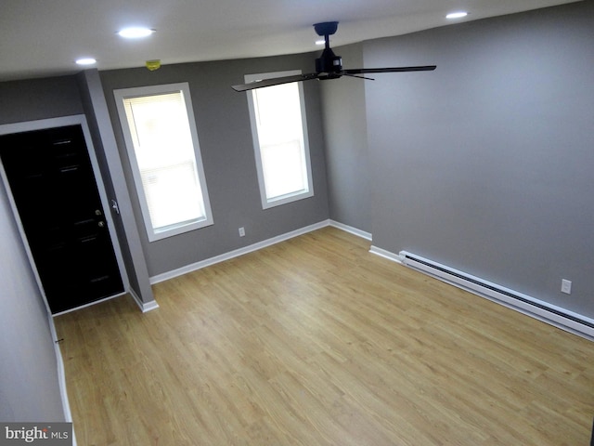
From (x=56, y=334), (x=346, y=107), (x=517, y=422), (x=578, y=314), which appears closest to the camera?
(x=517, y=422)

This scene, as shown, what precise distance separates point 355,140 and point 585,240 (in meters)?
2.80

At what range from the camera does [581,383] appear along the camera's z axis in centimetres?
275

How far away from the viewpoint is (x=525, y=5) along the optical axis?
8.57 feet

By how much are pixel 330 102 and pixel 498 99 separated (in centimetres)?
247

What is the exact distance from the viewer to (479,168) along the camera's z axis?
3.61 m

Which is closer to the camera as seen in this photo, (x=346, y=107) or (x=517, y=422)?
(x=517, y=422)

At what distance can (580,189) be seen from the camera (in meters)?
2.97

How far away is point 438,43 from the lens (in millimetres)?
3617

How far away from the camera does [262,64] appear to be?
5.04 meters

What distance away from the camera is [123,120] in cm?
438

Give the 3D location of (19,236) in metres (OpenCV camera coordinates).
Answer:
(-2.71, 0.13, 3.92)

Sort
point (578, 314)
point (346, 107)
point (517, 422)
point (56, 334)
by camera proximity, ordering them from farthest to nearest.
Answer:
1. point (346, 107)
2. point (56, 334)
3. point (578, 314)
4. point (517, 422)

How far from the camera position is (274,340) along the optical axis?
3576 millimetres

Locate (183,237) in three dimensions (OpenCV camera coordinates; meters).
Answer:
(-1.42, 0.18, 5.00)

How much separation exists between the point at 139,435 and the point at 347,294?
2279mm

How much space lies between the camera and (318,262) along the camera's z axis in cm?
499

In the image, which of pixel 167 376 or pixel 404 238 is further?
pixel 404 238

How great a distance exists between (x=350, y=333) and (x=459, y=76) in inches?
97.0

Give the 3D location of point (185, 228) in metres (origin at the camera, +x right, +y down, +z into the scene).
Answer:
(-1.38, 0.06, 4.98)

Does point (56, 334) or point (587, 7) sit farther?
point (56, 334)

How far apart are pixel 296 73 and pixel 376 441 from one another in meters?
4.38

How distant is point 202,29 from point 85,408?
280 centimetres
